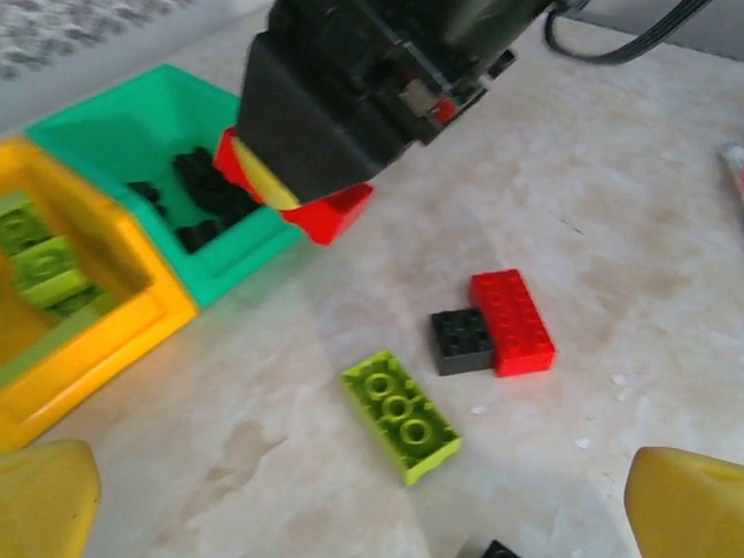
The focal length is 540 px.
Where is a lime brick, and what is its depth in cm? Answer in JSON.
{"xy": [414, 435], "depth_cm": 27.0}
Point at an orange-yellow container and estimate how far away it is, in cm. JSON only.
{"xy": [116, 253], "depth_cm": 32.4}
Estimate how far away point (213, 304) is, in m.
0.351
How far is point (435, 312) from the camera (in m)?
0.312
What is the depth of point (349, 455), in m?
0.278
